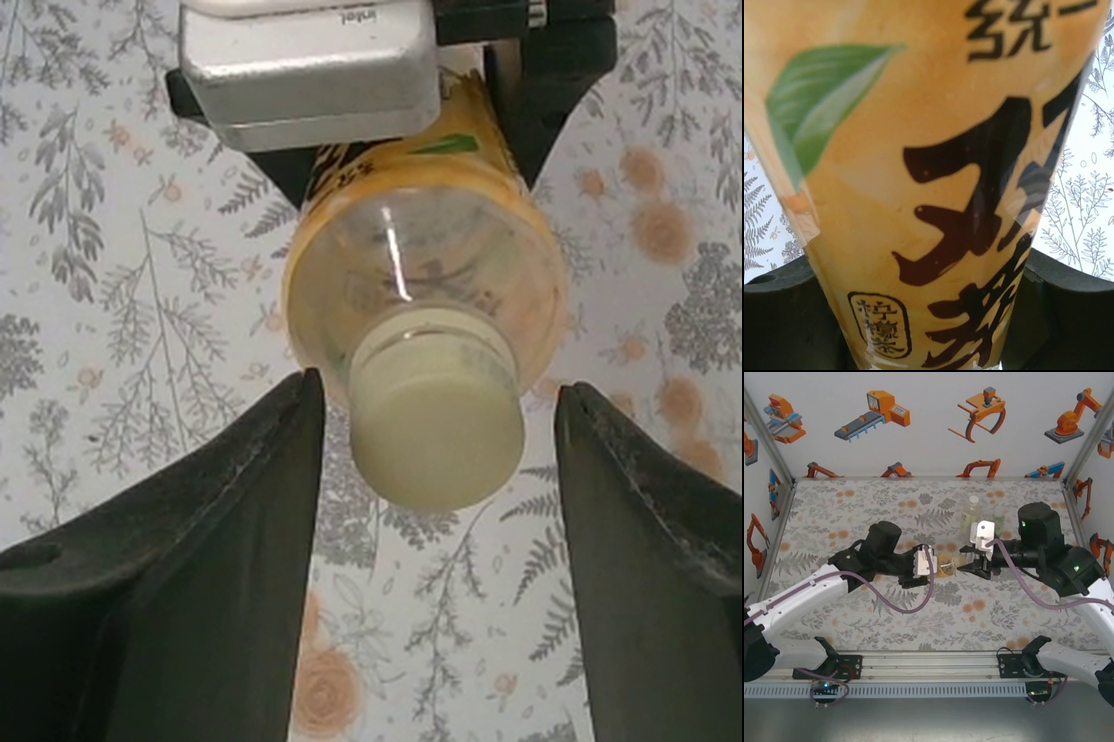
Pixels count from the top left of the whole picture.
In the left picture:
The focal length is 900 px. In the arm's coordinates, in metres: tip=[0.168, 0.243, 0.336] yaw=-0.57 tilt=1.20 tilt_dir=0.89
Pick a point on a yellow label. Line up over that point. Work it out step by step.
Yellow label: at (441, 157)
Going straight down, the gripper lands at: (438, 399)
Gap right in the picture ≈ 0.006 m
Gap up in the picture ≈ 0.054 m
Picture right, in the arm's axes = (cos(yaw), sin(yaw)) = (cos(-0.57), sin(-0.57)) = (0.842, -0.540)
Picture up, in the arm's axes = (-sin(yaw), cos(yaw)) = (0.540, 0.842)
Move = gap right × picture right + gap up × picture up = 0.006 × (0.842, -0.540) + 0.054 × (0.540, 0.842) = (0.034, 0.042) m
Goal = tip + move = (0.168, 0.243) + (0.034, 0.042) = (0.202, 0.285) m
Distance to move = √(0.034² + 0.042²) = 0.054 m
Lined up to begin with (within 0.02 m)? 0.054 ≥ 0.02, so no
